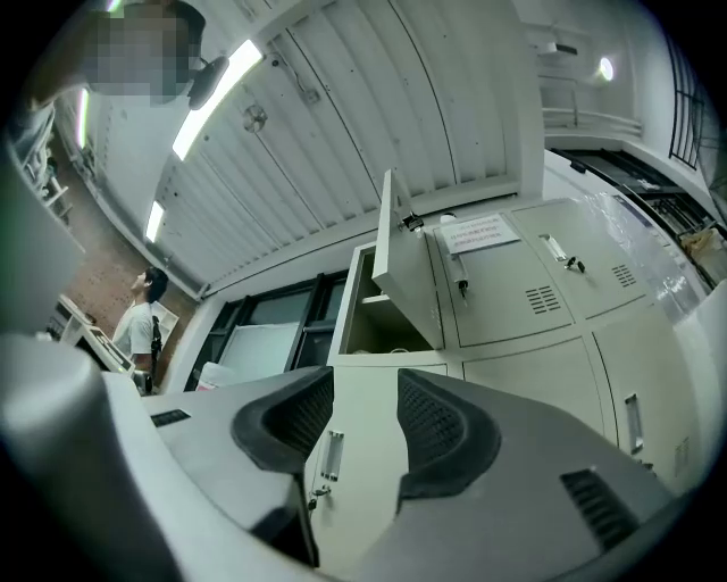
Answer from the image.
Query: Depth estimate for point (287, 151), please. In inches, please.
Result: It's about 48.9 in away.
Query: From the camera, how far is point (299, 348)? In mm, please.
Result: Its depth is about 1436 mm.
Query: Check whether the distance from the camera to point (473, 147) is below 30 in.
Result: no
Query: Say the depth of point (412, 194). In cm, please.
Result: It's about 146.2 cm away.
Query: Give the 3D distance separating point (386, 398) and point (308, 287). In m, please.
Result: Around 1.997 m.
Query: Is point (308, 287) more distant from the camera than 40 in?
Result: yes
